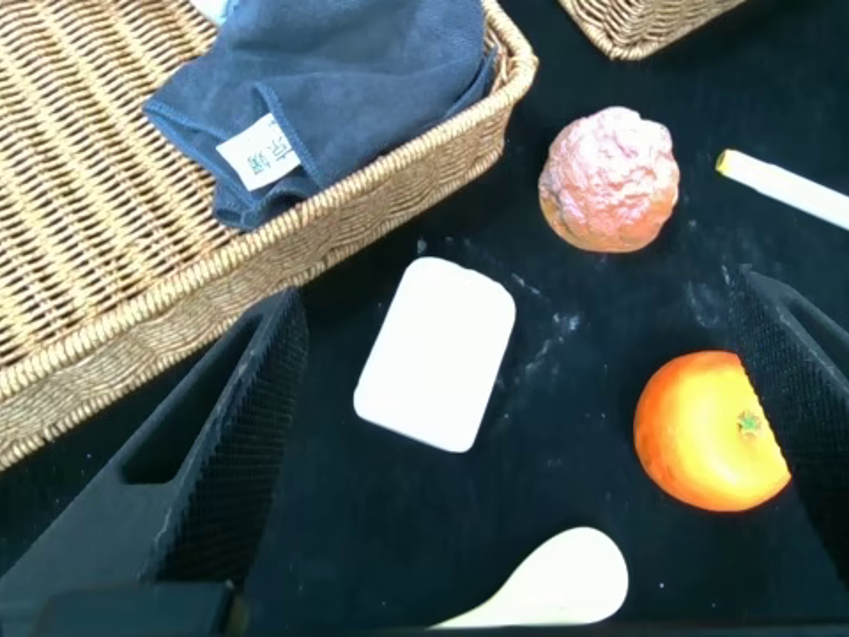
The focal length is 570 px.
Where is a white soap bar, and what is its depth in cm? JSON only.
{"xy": [423, 388], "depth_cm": 26.4}
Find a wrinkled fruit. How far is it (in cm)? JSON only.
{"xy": [609, 177], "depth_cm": 27.9}
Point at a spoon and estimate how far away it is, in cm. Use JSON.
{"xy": [565, 586], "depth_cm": 26.0}
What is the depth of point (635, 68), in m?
0.368
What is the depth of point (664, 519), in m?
0.284
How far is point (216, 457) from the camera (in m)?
0.080
